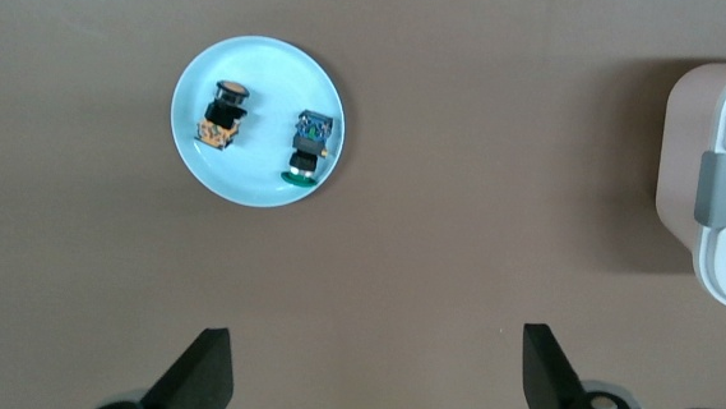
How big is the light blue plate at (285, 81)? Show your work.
True span ≈ 18.5 cm
Opposite edges: (171, 121), (343, 121)
Span in pixels = 343 - 171 = 172 px
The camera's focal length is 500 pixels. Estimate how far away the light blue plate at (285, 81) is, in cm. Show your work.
Depth = focal length · true span / span in pixels = 500 · 18.5 / 172 = 53.8 cm
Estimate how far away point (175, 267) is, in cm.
58.6
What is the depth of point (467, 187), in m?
0.568
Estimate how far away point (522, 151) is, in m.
0.559
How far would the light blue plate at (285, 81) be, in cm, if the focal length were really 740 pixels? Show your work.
Depth = focal length · true span / span in pixels = 740 · 18.5 / 172 = 79.6 cm
